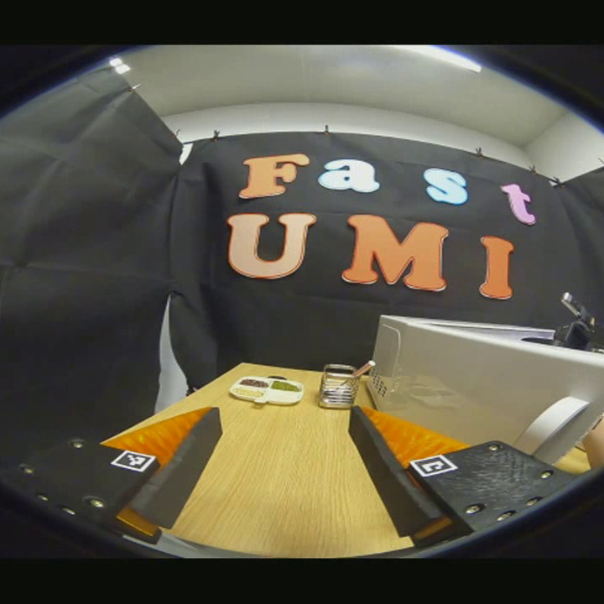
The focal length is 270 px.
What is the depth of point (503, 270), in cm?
78.8
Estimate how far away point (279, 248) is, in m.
0.947
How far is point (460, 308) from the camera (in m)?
0.825
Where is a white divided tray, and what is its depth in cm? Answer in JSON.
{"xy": [262, 395], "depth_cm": 57.1}
